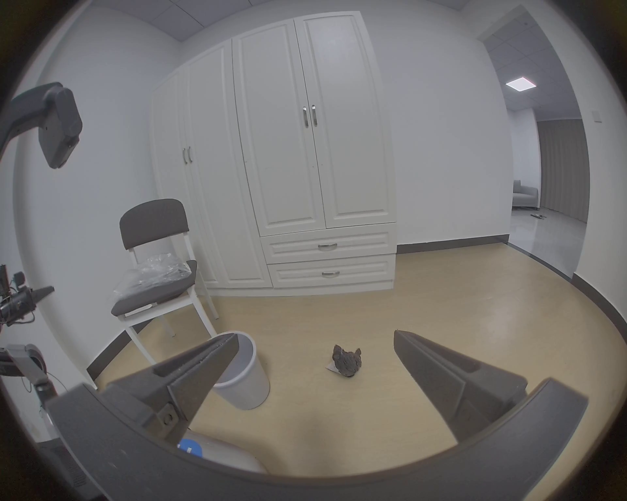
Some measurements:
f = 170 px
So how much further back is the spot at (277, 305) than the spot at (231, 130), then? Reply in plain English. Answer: The spot at (277, 305) is more remote from the camera than the spot at (231, 130) by 0.298 meters.
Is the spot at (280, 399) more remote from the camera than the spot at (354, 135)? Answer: No
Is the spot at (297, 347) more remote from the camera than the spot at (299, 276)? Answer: No
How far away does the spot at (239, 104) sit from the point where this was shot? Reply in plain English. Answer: The camera's distance to the spot at (239, 104) comes out to 0.706 meters.
